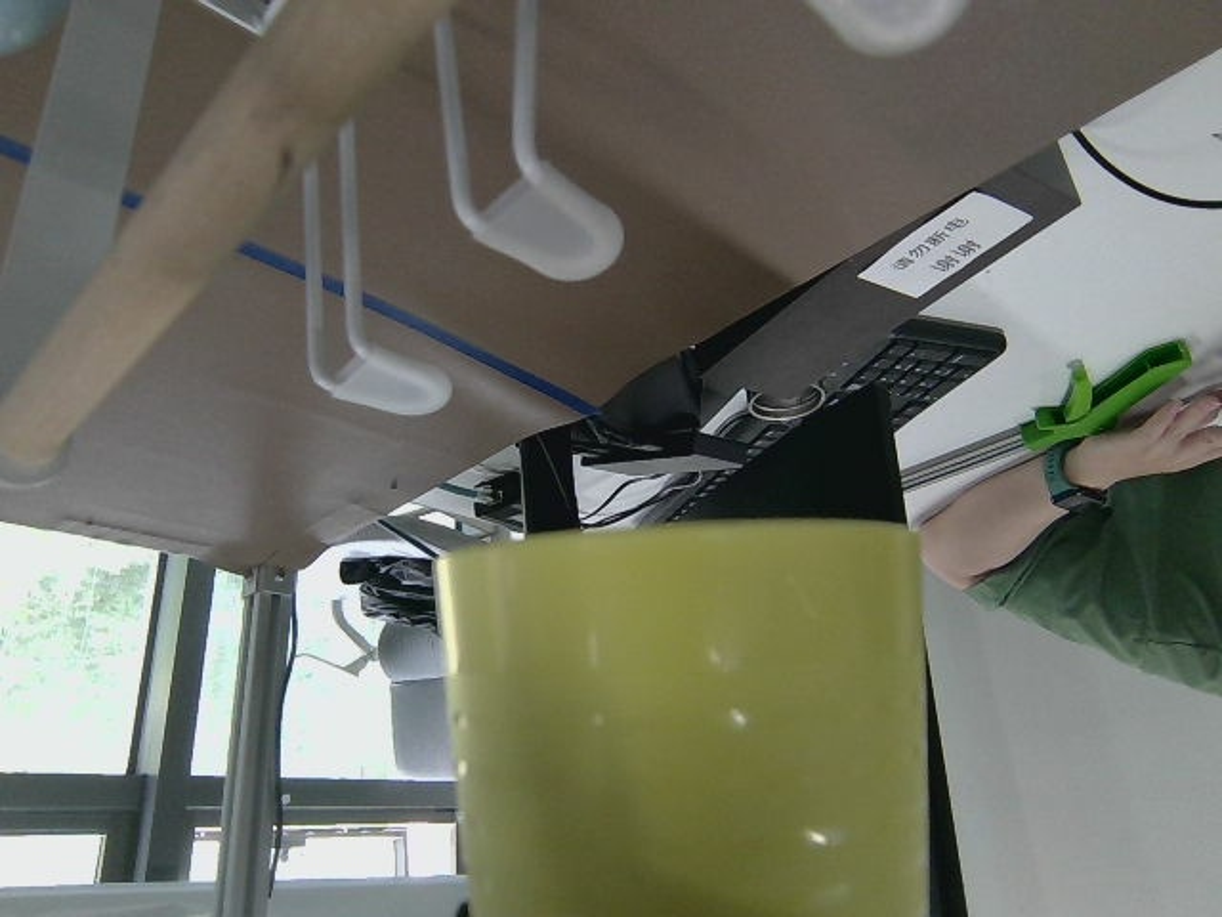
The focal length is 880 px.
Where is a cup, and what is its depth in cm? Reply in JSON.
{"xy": [684, 702], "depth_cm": 10.9}
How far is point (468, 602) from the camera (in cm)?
12.6
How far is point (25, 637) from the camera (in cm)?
186.4
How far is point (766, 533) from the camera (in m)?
0.112
